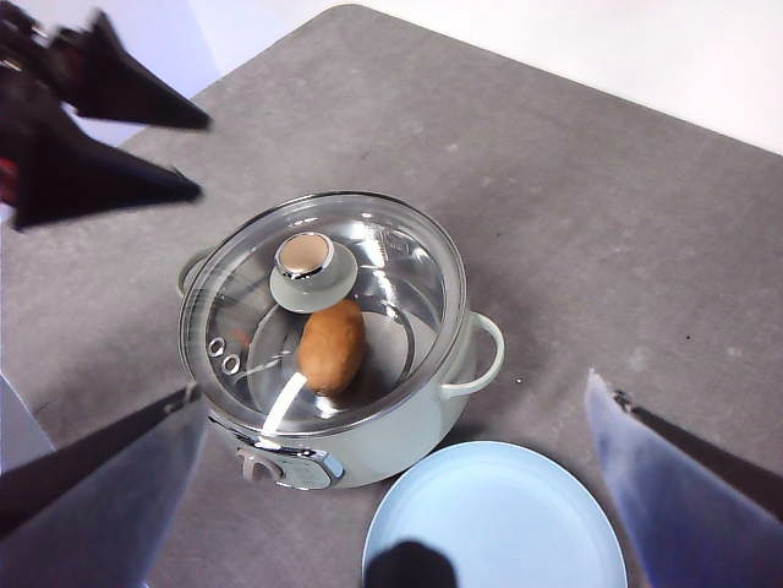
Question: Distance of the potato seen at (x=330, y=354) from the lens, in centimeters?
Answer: 46.1 centimeters.

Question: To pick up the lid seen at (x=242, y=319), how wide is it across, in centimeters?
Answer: 23.3 centimeters.

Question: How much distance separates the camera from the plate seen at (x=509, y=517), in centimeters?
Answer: 46.3 centimeters.

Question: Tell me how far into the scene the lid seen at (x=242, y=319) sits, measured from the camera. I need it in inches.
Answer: 20.4 inches.

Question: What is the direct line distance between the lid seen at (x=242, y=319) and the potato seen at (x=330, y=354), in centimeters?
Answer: 11.1 centimeters.

